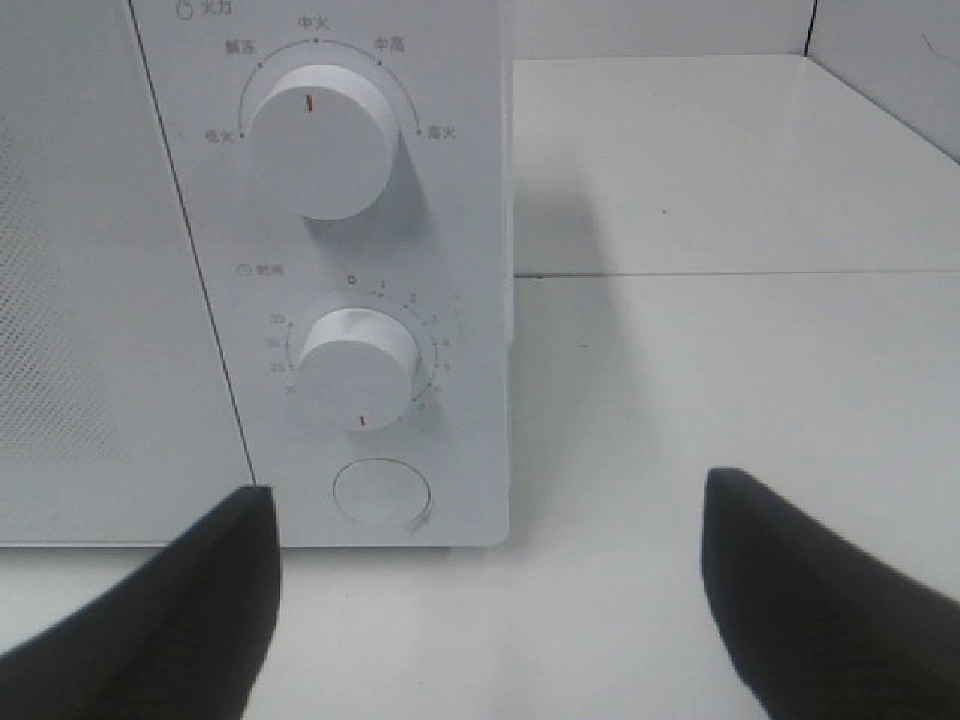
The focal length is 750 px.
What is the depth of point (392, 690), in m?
0.26
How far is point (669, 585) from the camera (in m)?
0.30
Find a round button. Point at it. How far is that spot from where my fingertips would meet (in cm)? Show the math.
Where the fingertips would meet: at (482, 526), depth ~ 12.0 cm
Round button: at (378, 492), depth ~ 27.7 cm
Forward = object depth - fingertip depth = 27.7 - 12.0 = 15.7 cm
Right of the fingertips ~ -3.8 cm
Down from the fingertips ~ 2.8 cm
Straight-line distance = sqrt(forward**2 + right**2 + down**2) = sqrt(15.7**2 + (-3.8)**2 + 2.8**2) = 16.4 cm
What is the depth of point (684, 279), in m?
0.50
